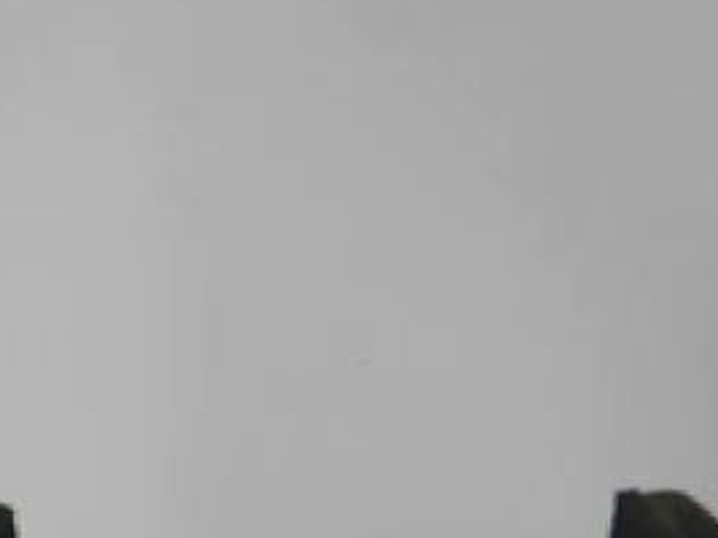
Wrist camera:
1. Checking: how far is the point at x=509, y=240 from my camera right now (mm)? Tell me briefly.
It's about 471 millimeters away.
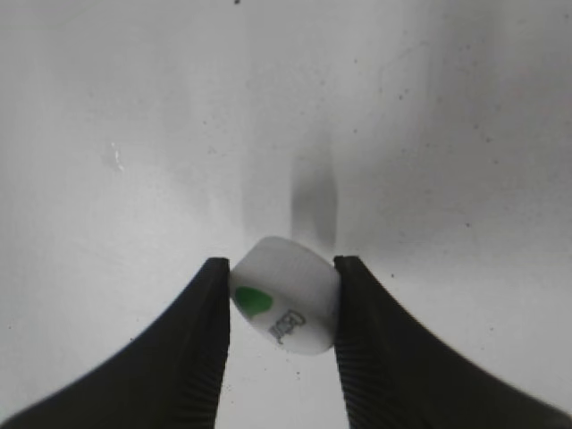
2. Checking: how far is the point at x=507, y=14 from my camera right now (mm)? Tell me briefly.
It's about 94 millimeters away.
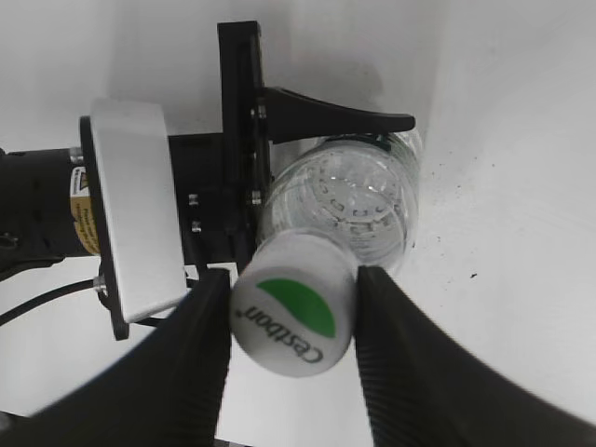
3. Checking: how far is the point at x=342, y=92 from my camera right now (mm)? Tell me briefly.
It's about 273 millimeters away.
